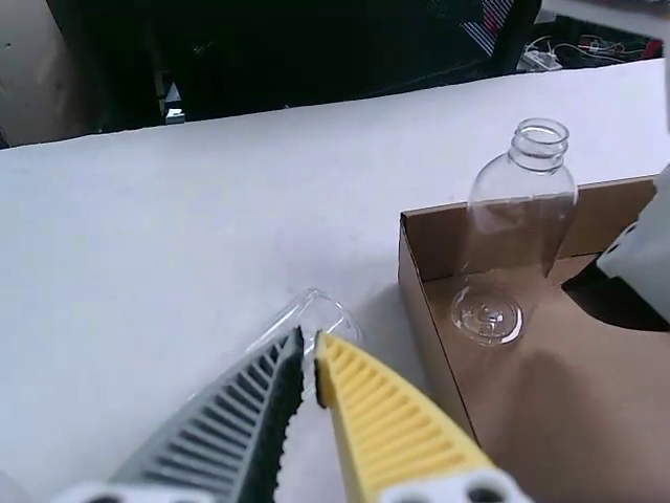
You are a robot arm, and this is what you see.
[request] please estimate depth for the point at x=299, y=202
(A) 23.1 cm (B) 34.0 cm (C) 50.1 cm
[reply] B
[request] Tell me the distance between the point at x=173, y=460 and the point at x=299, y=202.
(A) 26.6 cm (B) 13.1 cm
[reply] A
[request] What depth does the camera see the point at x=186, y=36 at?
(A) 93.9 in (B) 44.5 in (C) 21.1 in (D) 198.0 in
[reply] C
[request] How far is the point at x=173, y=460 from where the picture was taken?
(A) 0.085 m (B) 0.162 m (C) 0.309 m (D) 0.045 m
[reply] A
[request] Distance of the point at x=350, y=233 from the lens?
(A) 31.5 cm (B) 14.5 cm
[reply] A
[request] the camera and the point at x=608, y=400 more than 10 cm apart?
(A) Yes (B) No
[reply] A
